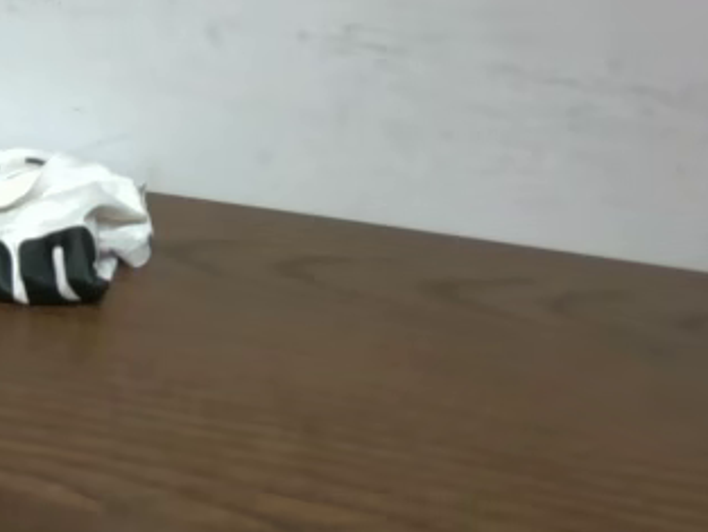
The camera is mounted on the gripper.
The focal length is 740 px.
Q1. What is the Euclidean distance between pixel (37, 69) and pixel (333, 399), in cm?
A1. 35.3

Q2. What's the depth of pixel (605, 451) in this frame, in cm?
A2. 42.3

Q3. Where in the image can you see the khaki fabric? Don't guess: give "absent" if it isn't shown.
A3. absent

